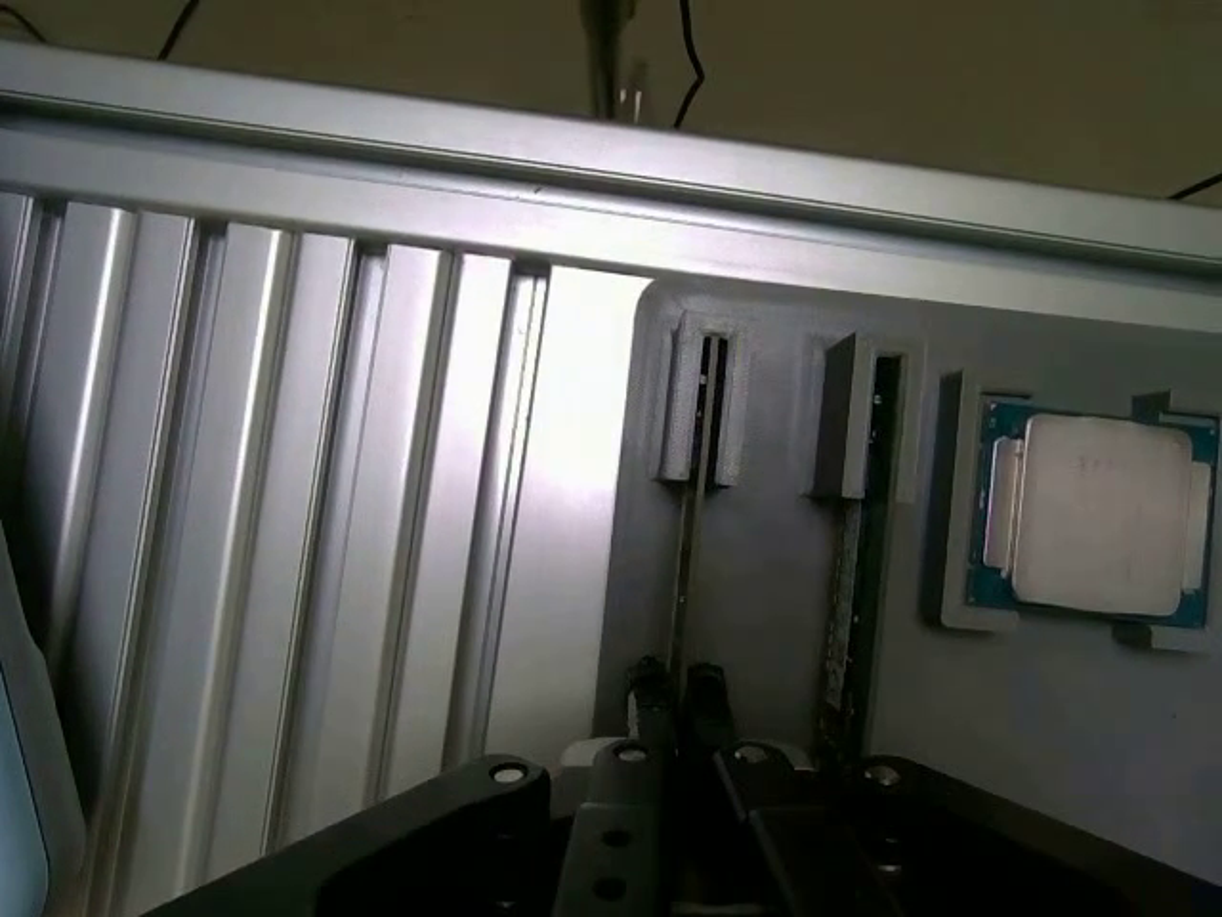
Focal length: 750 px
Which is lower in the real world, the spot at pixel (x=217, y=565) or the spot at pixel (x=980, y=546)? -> The spot at pixel (x=217, y=565)
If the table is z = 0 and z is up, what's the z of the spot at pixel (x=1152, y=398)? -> 1.6 cm
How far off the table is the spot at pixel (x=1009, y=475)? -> 2.2 cm
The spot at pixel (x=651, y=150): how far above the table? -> 0.0 cm
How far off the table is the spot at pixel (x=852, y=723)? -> 2.7 cm
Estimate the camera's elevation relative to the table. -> 18.2 cm
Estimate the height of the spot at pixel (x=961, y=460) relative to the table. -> 2.0 cm
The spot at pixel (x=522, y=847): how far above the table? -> 8.2 cm
